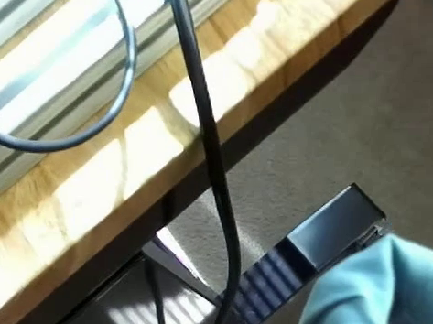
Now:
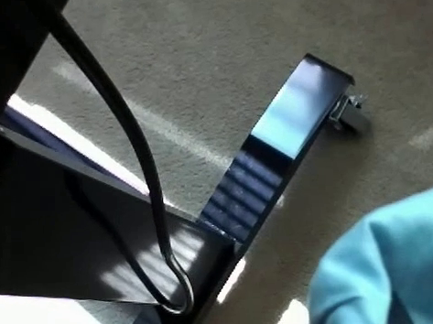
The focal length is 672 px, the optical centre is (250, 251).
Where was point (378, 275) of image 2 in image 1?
moved
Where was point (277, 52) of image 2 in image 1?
[325, 167]
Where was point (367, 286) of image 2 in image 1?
moved
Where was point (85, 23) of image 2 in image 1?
hidden
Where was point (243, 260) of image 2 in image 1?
out of view
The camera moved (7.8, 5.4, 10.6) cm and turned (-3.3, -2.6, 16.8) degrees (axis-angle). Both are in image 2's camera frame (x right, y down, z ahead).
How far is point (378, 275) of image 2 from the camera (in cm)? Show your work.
Same point in image 1: it moved, so can't triangulate
Depth by eye ~ 15.7 cm
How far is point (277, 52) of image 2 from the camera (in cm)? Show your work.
Same point in image 1: (325, 167)
Lens distortion: small
Without the rotation = (325, 167) rotated by (3.3, 2.6, -16.8) degrees = (323, 104)
Parallax in y = 104 - 52 = 52 px
Pixels from centre = 104 - 251 = -147 px
Depth = (focal length * move down - pixels from centre * move ahead) / parallax = (672 * 5.4 - (-147) * 10.6) / 52 = (3628.8 - (-1558.2)) / 52 = 5187 / 52 = 99.8 cm
